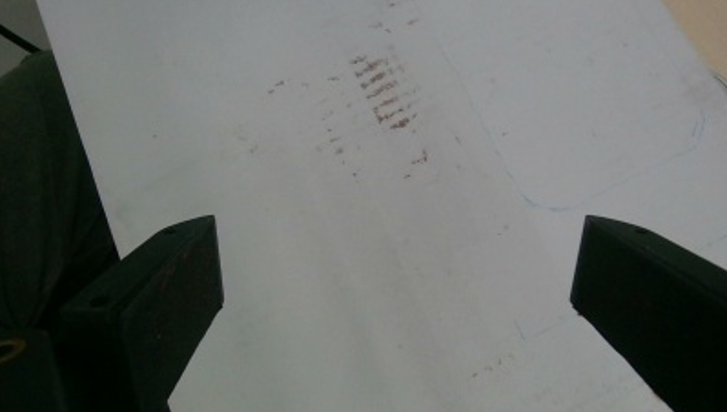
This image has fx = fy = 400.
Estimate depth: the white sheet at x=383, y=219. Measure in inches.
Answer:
about 12.1 inches
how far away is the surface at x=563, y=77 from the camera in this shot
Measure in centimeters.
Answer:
about 33.9 centimeters
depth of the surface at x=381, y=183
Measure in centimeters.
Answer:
about 31.2 centimeters
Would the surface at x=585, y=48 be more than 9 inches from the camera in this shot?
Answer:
yes
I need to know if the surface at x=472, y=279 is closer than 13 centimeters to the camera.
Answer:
no
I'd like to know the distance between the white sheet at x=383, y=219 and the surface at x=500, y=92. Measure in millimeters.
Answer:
about 147 millimeters
